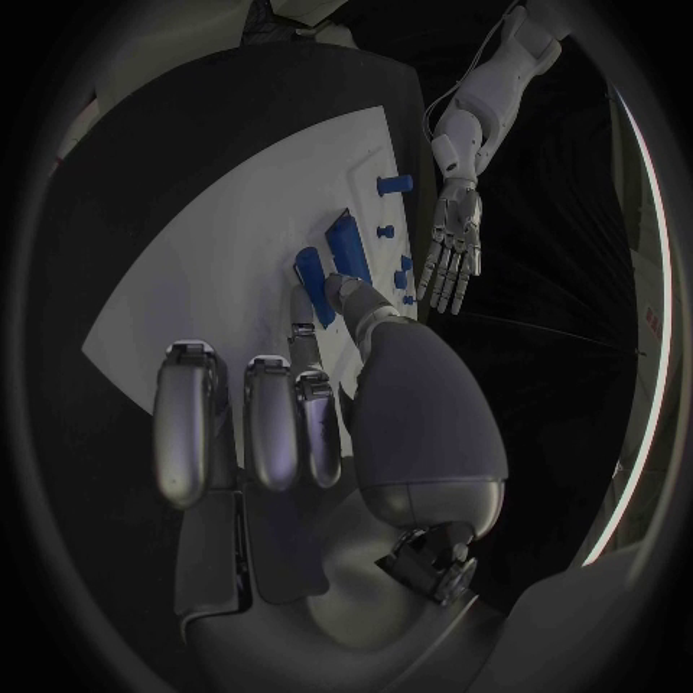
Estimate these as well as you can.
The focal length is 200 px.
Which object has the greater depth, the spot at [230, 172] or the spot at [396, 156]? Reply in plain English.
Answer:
the spot at [396, 156]
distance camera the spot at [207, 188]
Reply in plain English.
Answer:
Around 8.4cm.
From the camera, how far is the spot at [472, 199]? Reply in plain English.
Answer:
It's about 26.0cm away.
